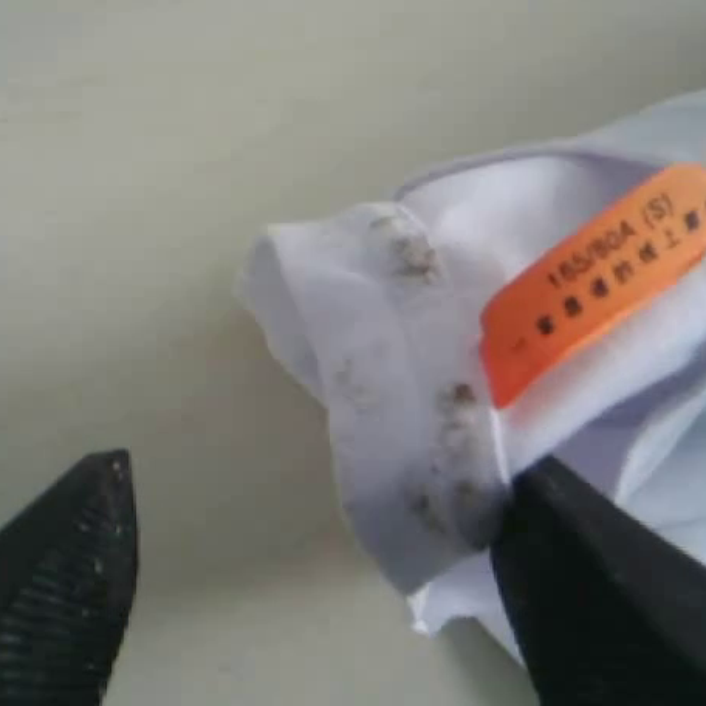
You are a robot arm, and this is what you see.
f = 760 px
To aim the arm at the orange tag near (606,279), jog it 42 mm right and 36 mm up.
